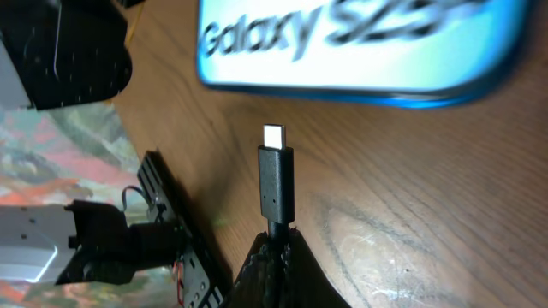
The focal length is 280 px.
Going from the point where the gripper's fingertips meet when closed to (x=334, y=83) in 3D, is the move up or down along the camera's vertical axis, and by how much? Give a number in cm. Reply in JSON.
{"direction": "up", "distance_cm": 4.7}

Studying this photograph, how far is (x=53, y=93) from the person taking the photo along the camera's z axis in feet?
0.56

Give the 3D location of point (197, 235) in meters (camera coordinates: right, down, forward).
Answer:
(-0.107, 0.120, 0.400)

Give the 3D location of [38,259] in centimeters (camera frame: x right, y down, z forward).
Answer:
(-21.6, 9.9, 25.5)

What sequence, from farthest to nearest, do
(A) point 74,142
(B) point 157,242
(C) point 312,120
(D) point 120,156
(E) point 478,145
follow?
1. (D) point 120,156
2. (A) point 74,142
3. (B) point 157,242
4. (C) point 312,120
5. (E) point 478,145

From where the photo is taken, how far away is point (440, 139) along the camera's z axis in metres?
0.21

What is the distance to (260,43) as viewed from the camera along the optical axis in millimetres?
61

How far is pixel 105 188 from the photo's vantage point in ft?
3.09

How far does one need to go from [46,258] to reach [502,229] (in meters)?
0.38

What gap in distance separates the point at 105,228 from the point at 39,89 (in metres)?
0.20

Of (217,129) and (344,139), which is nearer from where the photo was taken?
(344,139)

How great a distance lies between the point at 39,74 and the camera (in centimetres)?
16.1

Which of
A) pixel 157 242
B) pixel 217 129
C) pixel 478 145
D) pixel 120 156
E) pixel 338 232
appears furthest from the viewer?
pixel 120 156

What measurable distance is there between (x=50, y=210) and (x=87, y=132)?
643 millimetres

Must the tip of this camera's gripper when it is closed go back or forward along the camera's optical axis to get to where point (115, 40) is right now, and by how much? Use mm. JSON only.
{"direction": "forward", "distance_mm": 81}

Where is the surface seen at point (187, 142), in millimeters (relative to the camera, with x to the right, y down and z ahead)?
(-139, -17, 462)

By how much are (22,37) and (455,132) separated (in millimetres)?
282

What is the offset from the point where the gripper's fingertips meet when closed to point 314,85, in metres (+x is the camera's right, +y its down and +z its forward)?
(0.008, -0.047, -0.044)

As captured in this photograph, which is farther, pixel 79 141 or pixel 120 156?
pixel 120 156

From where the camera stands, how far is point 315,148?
289mm

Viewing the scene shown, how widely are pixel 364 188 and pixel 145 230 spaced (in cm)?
28.6

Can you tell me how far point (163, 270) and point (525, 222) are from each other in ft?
1.28

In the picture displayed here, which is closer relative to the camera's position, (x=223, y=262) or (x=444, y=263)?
(x=444, y=263)

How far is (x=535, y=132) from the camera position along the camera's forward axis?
17.6cm

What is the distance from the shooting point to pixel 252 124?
1.181ft

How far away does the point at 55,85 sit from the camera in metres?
0.17

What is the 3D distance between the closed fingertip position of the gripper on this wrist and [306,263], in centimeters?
2.8
